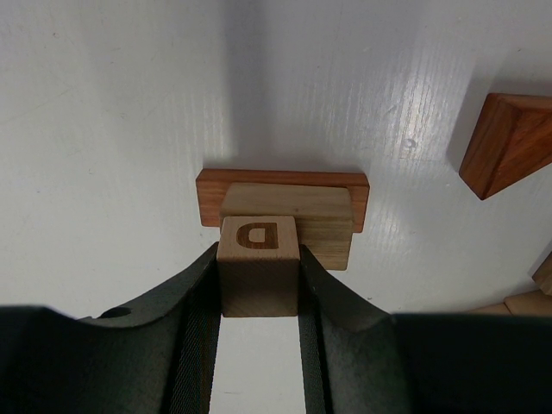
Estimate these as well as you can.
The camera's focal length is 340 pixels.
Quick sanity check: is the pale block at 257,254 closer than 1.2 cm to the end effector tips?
no
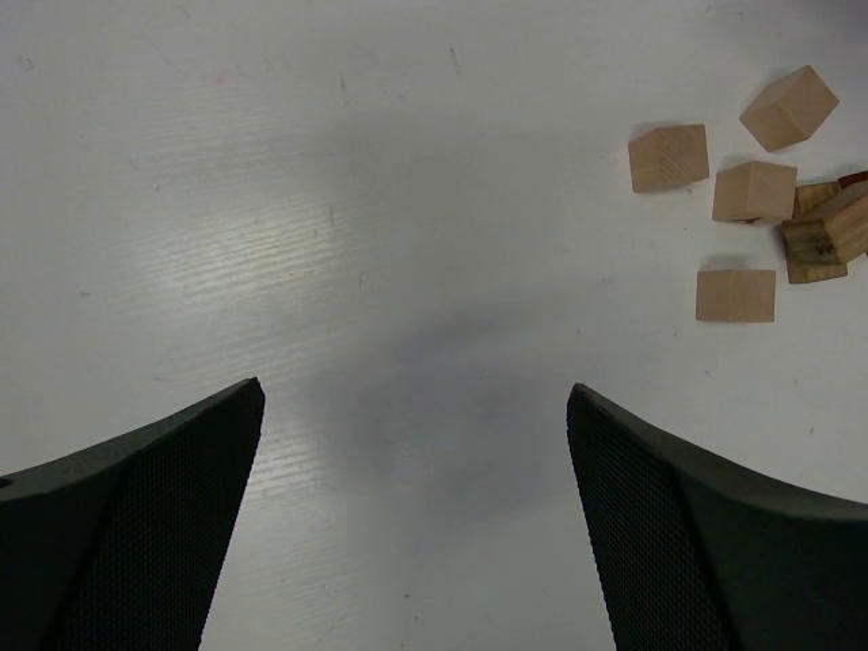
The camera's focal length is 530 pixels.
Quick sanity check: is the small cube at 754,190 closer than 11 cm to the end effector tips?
no
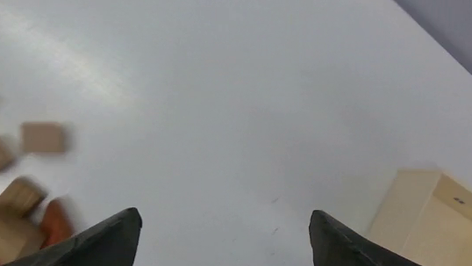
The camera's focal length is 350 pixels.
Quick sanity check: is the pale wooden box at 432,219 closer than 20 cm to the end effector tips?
no
